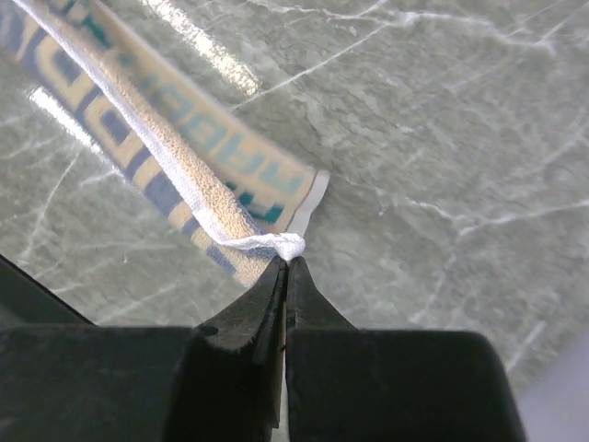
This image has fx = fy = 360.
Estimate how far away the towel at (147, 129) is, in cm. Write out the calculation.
True size: about 10.3 cm
Edge pixels: (119, 166), (187, 80)
Apparent size = sqrt((187 - 119)^2 + (166 - 80)^2) = 110 px
Distance from the camera = focal length * true size / apparent size = 360 * 10.3 / 110 = 33.7 cm
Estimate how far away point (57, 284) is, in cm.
35.8
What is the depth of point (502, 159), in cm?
36.5
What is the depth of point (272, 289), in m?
0.104
